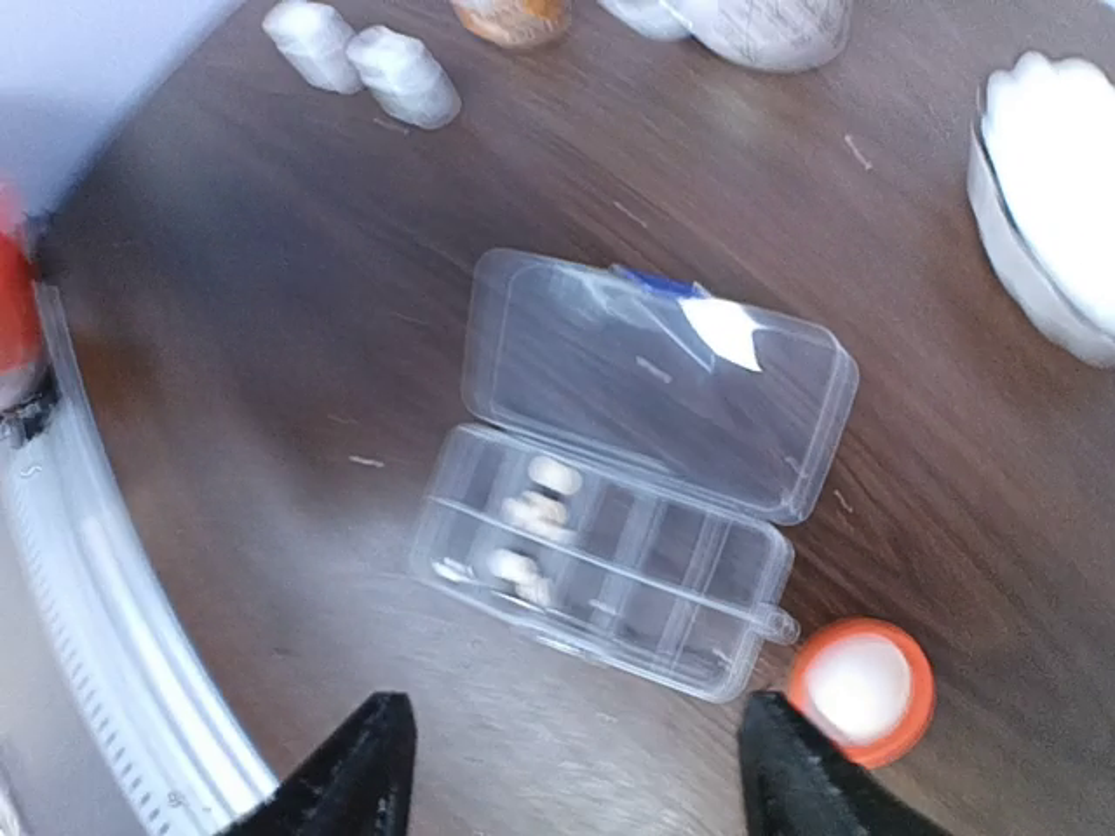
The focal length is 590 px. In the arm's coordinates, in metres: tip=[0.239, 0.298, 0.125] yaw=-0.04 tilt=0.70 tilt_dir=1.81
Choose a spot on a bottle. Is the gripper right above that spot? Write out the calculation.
Bottle: pixel (405, 77)
Where the gripper would land: (648, 644)
Offset right in the picture: about -0.106 m
Offset up in the picture: about 0.270 m
Picture right, in the arm's axes = (cos(yaw), sin(yaw)) = (cos(-0.04), sin(-0.04)) = (0.999, -0.040)
Picture up, in the arm's axes = (-sin(yaw), cos(yaw)) = (0.040, 0.999)
Move = offset right * picture right + offset up * picture up = -0.106 * (0.999, -0.040) + 0.270 * (0.040, 0.999) = (-0.095, 0.274) m
New position = tip + move = (0.239, 0.298) + (-0.095, 0.274) = (0.144, 0.572) m
Length of the move = sqrt((-0.095)^2 + 0.274^2) = 0.290 m
Lined up (within 0.02 m)? 0.290 >= 0.02, so no
